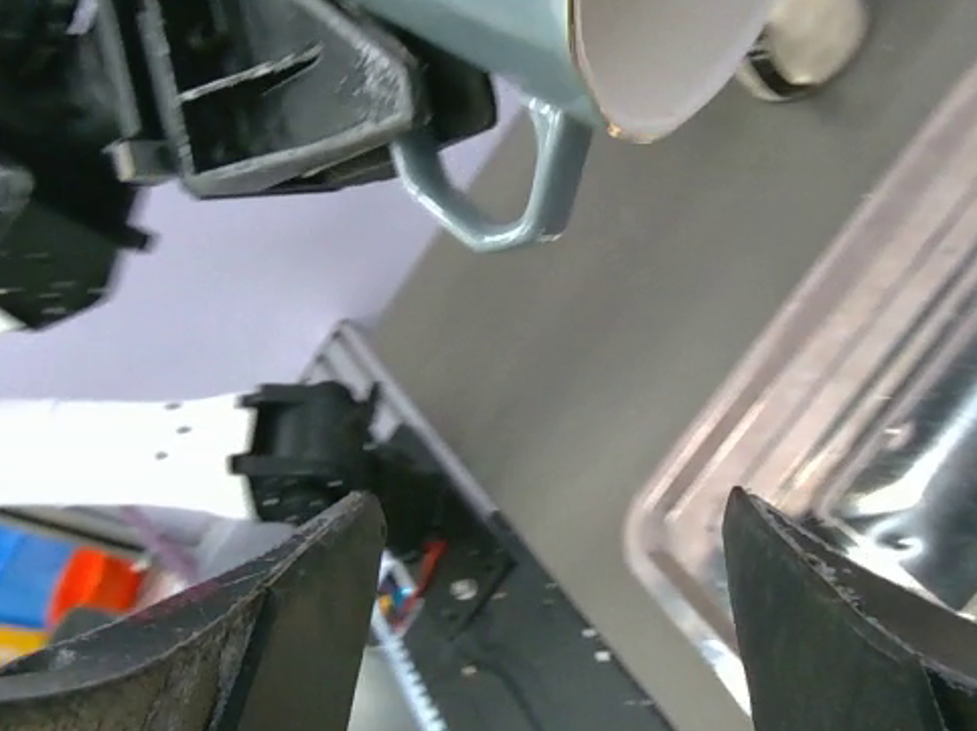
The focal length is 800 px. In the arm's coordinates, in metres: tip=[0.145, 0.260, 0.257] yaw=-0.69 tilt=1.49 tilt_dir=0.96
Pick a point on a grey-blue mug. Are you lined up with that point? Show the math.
Grey-blue mug: pixel (617, 17)
Spot straight below the gripper: (965, 724)
Offset right in the image ≈ 0.045 m (measured parallel to the ground, though from here the point appears left of the landing spot)
Offset up in the image ≈ 0.070 m
Image right, in the arm's axes = (cos(yaw), sin(yaw)) = (cos(-0.69), sin(-0.69)) = (0.771, -0.637)
Image up, in the arm's axes = (-sin(yaw), cos(yaw)) = (0.637, 0.771)
Move = offset right × image right + offset up × image up = 0.045 × (0.771, -0.637) + 0.070 × (0.637, 0.771) = (0.079, 0.025) m
New position = tip + move = (0.145, 0.260) + (0.079, 0.025) = (0.224, 0.285) m
Distance to move = √(0.079² + 0.025²) = 0.083 m
Lined up (within 0.02 m)? 0.083 ≥ 0.02, so no
